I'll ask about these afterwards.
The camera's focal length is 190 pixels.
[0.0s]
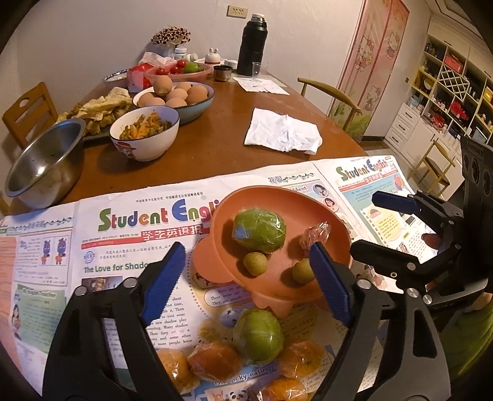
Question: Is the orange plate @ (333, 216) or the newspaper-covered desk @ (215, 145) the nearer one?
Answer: the orange plate

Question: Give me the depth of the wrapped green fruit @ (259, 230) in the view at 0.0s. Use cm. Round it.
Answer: approx. 17 cm

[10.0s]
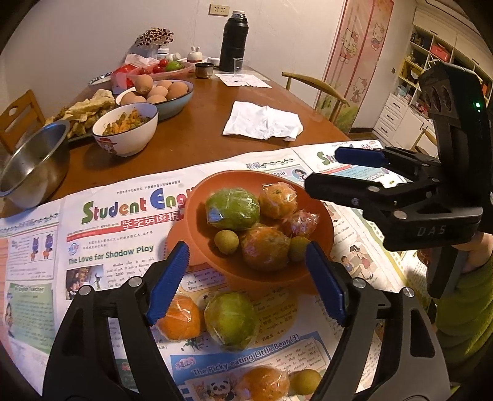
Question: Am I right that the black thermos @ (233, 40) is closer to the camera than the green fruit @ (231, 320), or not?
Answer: no

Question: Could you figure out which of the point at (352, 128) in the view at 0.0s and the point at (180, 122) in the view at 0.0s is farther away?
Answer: the point at (352, 128) in the view at 0.0s

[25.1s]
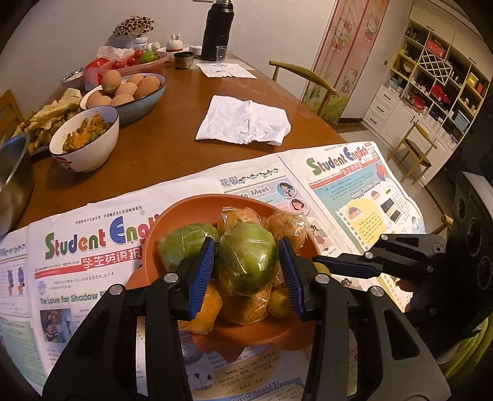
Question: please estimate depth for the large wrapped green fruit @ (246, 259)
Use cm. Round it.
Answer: approx. 11 cm

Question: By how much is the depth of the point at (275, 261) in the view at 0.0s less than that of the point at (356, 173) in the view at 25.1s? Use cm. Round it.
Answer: 11 cm

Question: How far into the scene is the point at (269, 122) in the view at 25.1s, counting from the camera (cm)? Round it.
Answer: approx. 34 cm

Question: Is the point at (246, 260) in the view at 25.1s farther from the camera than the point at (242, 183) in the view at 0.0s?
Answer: no

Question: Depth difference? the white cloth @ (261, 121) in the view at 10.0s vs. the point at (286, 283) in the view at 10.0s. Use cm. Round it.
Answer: approx. 23 cm

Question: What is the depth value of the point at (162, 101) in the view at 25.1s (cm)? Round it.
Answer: approx. 34 cm

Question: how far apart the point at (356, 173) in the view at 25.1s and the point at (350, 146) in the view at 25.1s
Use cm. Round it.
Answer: approx. 7 cm

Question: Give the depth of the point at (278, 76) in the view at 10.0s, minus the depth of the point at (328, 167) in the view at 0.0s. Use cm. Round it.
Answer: 88 cm

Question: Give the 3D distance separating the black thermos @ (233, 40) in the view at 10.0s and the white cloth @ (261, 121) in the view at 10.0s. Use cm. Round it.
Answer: approx. 53 cm

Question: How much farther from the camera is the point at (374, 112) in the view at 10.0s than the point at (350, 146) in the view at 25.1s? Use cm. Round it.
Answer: 182 cm

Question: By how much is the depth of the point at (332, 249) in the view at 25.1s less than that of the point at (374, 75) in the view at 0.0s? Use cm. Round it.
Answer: 113 cm

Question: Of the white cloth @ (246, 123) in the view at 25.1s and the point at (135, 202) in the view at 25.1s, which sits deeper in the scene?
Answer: the white cloth @ (246, 123) in the view at 25.1s

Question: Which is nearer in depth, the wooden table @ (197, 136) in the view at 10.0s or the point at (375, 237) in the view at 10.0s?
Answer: the point at (375, 237) in the view at 10.0s

